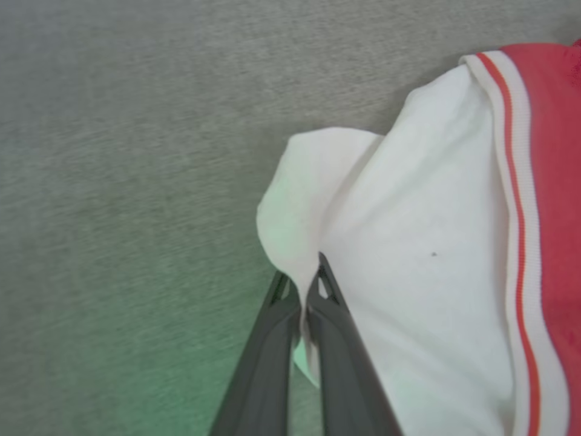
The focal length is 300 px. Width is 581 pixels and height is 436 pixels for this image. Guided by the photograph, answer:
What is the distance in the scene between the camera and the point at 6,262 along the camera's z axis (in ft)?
0.42

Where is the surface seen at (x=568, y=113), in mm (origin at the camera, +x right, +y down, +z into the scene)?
(150, -56, 145)

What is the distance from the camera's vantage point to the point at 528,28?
0.15 metres

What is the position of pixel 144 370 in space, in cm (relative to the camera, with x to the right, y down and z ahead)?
(-6.0, 6.3, 12.6)

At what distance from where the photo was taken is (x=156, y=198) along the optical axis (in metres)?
0.13

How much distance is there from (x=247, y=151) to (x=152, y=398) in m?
0.11

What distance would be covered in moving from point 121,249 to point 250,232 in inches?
2.14

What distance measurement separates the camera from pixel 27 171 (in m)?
0.13

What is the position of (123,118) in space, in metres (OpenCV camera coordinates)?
(-0.074, -0.045, 0.135)

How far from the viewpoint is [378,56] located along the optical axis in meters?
0.14

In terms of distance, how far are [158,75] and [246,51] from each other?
0.137 ft

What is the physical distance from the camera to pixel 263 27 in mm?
142

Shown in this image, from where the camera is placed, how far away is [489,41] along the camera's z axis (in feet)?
0.49

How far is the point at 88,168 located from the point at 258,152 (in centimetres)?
7.4

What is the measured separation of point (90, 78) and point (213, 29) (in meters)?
0.06

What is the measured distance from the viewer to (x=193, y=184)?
5.24 inches

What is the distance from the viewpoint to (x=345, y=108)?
0.458 feet

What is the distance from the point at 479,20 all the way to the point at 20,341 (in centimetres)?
26.8
